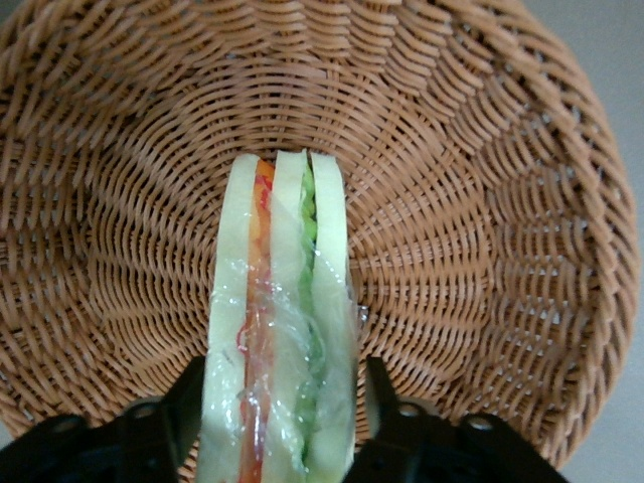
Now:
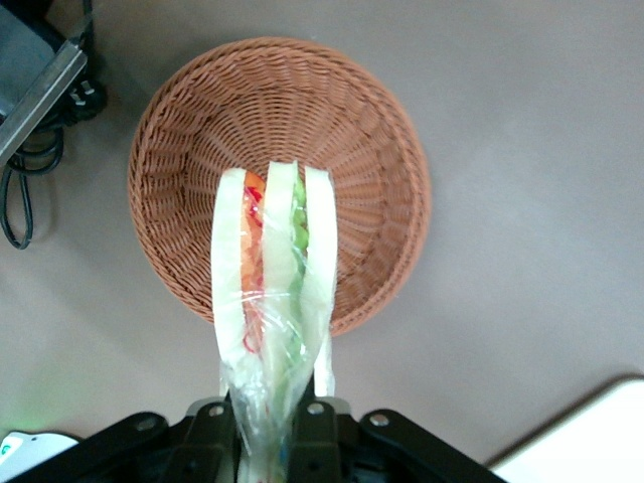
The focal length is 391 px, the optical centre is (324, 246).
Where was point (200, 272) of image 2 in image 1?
hidden
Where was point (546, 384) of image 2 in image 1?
out of view
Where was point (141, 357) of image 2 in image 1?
out of view
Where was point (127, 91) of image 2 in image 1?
out of view
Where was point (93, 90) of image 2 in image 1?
out of view
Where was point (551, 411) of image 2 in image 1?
out of view
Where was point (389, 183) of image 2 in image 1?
[507, 252]
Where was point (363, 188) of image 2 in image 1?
[451, 263]
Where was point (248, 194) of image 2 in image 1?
moved
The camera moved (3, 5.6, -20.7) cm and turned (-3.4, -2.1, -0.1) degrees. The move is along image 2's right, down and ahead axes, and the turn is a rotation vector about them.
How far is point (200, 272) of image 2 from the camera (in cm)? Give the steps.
In image 1: hidden, so can't triangulate
Estimated depth ≈ 43.1 cm
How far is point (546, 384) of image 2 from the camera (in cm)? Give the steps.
In image 1: out of view, so can't triangulate
Estimated depth ≈ 45.3 cm
